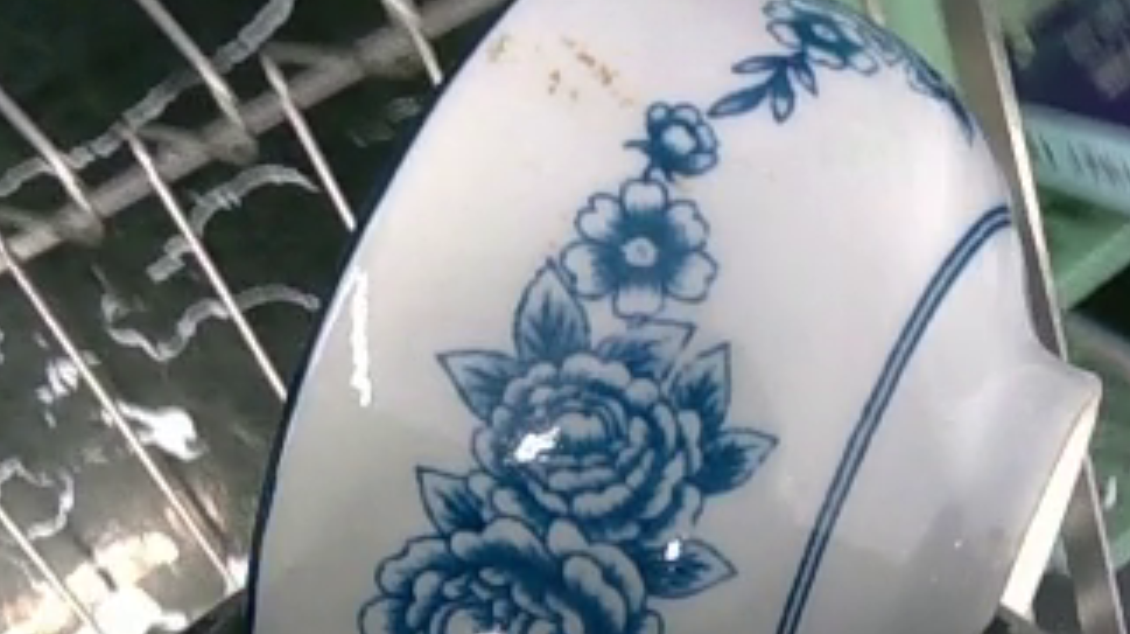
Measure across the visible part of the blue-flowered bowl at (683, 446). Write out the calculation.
Real size ≈ 6.5 cm
Edges: (336, 290), (987, 623)
Size in pixels = sqrt((987 - 336)^2 + (623 - 290)^2) = 731 px
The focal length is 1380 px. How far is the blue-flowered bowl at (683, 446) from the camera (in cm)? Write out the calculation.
Depth = focal length * real size / size in pixels = 1380 * 6.5 / 731 = 12.3 cm
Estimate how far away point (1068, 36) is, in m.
0.32
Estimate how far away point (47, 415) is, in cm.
29.6
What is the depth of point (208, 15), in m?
0.28
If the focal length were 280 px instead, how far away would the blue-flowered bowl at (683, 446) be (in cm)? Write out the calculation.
Depth = focal length * real size / size in pixels = 280 * 6.5 / 731 = 2.5 cm
